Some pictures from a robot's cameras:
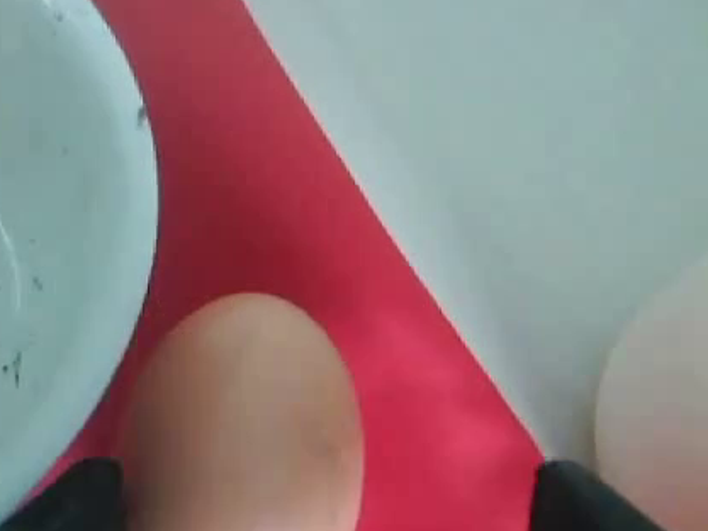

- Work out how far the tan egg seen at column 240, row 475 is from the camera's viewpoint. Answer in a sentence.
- The camera is 11.8cm from the tan egg seen at column 240, row 475.
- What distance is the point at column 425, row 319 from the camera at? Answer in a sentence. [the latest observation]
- I'd say 17.7cm.
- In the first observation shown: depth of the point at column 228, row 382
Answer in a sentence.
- It's 12.4cm away.
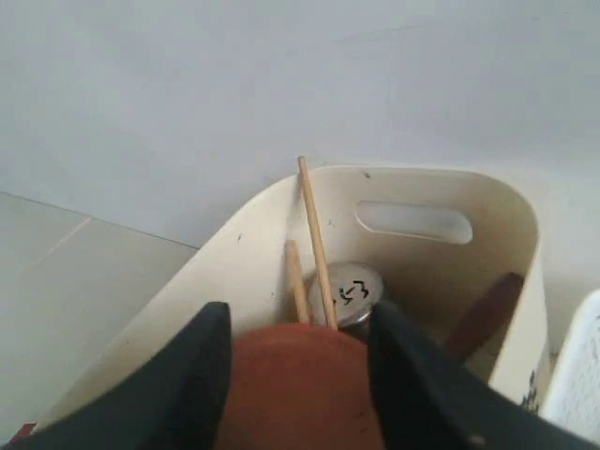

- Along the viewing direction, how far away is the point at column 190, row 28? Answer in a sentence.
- I'd say 29.2cm.
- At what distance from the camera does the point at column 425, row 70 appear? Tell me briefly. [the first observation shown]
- About 21.3cm from the camera.
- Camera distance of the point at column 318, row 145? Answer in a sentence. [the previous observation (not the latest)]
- The camera is 19.0cm from the point at column 318, row 145.
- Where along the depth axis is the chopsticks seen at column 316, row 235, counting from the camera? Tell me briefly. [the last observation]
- Depth: 28.2cm.
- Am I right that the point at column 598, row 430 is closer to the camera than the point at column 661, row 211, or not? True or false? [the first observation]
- True
